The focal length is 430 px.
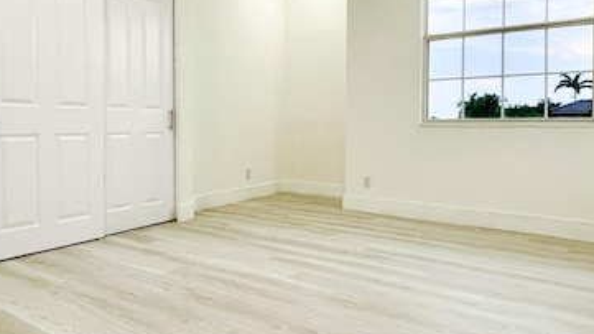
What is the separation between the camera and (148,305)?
2061 millimetres

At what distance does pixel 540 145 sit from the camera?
3.44 m

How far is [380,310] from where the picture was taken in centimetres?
204

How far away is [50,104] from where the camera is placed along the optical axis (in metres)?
2.85

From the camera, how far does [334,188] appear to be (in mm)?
5155

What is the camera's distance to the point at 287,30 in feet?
17.4

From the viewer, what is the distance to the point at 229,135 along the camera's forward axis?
4693 millimetres

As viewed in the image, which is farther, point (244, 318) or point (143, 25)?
point (143, 25)

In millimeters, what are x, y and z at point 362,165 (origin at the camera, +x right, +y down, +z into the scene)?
(644, -30, 4278)

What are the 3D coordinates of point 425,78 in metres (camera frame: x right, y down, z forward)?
(1.16, -0.82, 3.90)

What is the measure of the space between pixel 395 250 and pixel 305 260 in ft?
2.15

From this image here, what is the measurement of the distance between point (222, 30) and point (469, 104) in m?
2.56

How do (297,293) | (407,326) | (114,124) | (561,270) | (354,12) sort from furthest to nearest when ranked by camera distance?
(354,12) → (114,124) → (561,270) → (297,293) → (407,326)

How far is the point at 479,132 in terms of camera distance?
3.68m

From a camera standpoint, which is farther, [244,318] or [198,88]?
[198,88]

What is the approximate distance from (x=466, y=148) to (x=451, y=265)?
140cm

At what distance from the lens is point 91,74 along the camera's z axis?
10.1ft

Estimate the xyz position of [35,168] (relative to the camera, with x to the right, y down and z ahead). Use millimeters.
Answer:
(-1701, 3, 2812)

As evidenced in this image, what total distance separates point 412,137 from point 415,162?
227 mm

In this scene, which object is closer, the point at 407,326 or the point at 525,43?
the point at 407,326

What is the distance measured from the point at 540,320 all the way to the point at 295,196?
341cm

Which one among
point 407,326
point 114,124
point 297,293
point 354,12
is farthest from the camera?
point 354,12

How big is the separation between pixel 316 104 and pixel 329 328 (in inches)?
143
